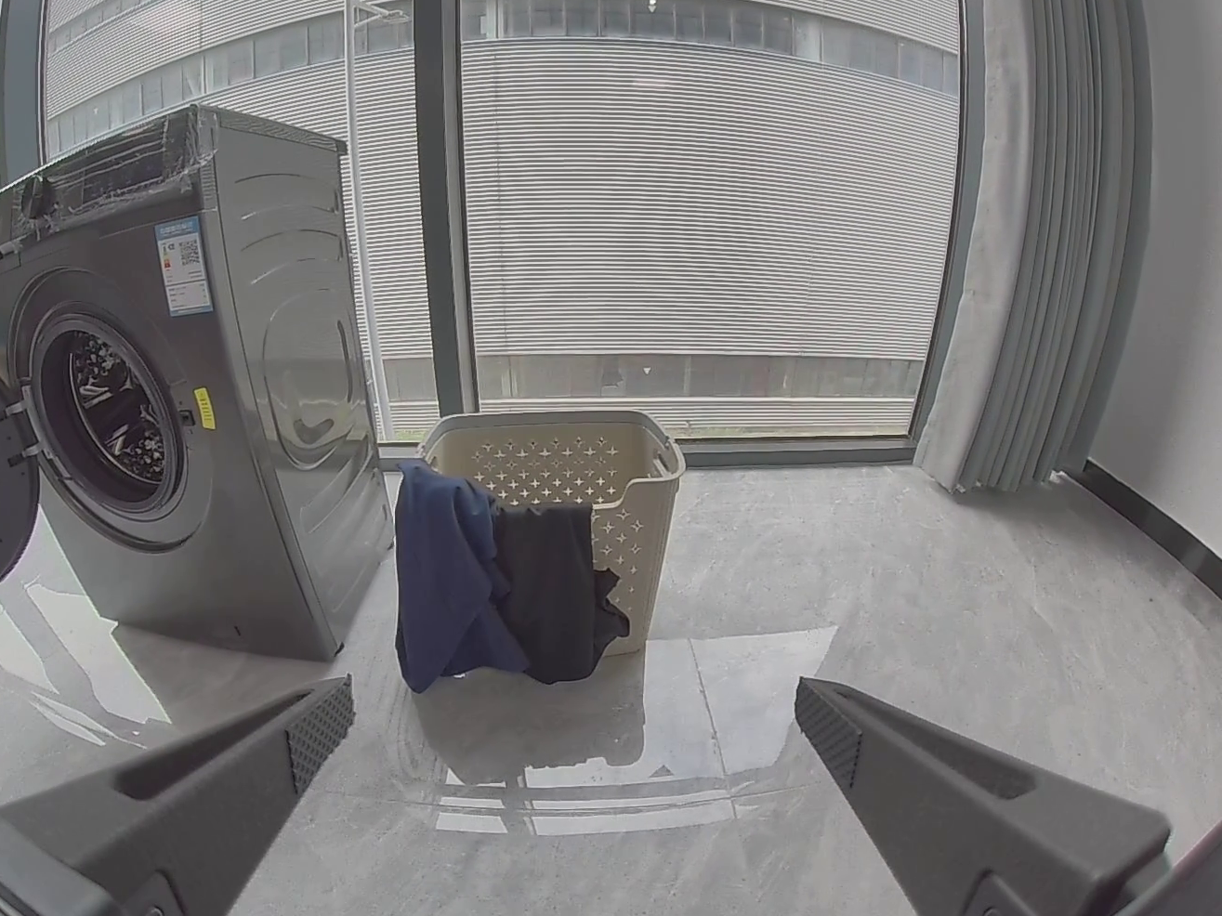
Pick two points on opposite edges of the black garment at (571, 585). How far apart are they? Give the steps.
True span ≈ 16.5 cm
Edge pixels: (496, 605), (614, 575)
Apparent span = √((614 − 496)² + (605 − 575)²) = 122 px
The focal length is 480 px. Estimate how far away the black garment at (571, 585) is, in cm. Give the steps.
Distance = focal length × true span ÷ apparent span = 480 × 16.5 ÷ 122 = 64.9 cm
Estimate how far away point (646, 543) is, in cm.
66.2
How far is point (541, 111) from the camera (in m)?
1.042
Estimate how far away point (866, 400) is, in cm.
139.1
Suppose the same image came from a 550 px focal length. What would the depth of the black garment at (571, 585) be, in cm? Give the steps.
Distance = focal length × true span ÷ apparent span = 550 × 16.5 ÷ 122 = 74.4 cm
